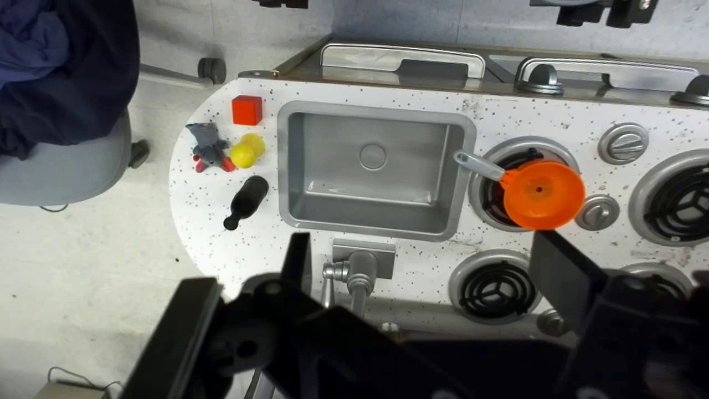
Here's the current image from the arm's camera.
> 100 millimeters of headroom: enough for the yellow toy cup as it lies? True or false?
true
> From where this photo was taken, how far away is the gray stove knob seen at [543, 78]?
504 millimeters
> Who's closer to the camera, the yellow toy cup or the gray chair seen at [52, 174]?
the yellow toy cup
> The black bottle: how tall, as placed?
105 millimeters
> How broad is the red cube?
35 millimeters
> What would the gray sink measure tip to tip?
252 millimeters
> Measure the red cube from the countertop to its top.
28 millimeters
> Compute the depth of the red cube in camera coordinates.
491 millimeters
